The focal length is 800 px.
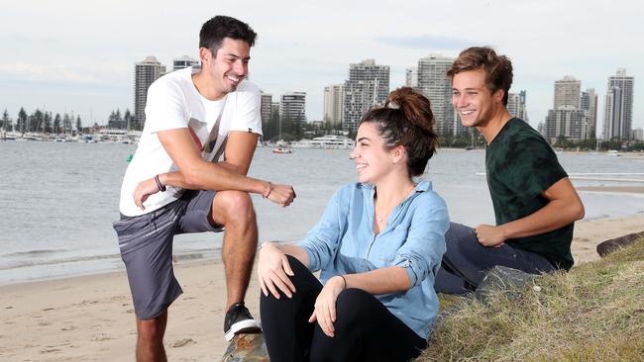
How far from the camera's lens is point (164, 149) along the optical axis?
4.48m

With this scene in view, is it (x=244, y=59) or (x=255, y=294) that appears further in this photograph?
(x=255, y=294)

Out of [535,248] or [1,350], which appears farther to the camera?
[1,350]

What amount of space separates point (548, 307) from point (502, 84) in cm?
131

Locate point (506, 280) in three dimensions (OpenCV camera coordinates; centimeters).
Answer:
(97, 52, 417)

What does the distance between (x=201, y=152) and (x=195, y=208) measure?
324mm

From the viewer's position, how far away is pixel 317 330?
2.97 meters

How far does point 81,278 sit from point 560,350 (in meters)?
8.01

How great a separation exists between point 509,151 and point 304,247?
61.3 inches

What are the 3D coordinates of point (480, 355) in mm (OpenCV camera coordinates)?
(701, 776, 3535)

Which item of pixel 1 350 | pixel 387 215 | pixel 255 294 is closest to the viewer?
pixel 387 215

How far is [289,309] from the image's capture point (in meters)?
2.99

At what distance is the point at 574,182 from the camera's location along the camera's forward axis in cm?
3584

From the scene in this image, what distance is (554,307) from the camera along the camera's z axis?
382 centimetres

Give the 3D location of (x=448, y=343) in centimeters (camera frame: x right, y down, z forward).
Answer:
(57, 73, 357)

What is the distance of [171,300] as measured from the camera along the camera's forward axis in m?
4.56

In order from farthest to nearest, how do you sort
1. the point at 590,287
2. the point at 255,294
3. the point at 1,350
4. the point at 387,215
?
1. the point at 255,294
2. the point at 1,350
3. the point at 590,287
4. the point at 387,215

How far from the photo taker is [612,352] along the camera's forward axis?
10.4 feet

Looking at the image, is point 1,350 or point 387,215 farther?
point 1,350

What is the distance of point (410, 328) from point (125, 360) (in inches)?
143

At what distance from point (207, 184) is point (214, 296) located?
4.77 m

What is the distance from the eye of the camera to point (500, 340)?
3.61 meters

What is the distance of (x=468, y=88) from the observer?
4.43m
